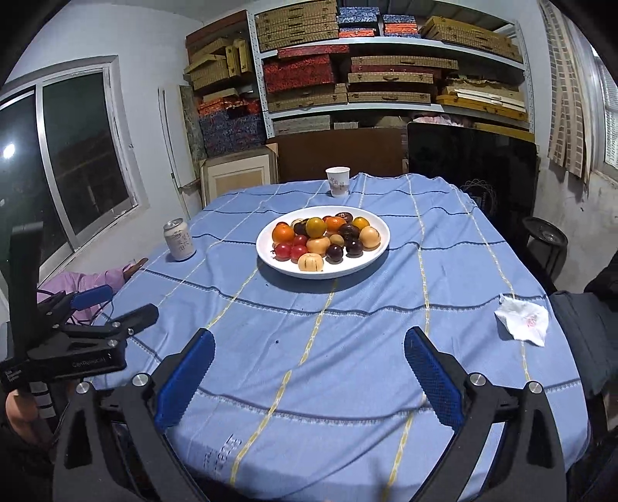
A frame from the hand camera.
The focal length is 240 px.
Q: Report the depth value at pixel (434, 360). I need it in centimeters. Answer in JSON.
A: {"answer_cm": 7.8}
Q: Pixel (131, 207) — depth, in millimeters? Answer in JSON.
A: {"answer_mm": 1230}
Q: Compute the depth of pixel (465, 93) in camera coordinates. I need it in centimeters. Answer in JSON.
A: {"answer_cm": 95.4}
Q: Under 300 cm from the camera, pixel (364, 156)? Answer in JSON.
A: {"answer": true}
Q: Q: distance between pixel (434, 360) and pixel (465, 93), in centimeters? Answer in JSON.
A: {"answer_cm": 167.4}
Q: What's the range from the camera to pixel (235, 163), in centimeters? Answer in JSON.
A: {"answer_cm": 155.2}
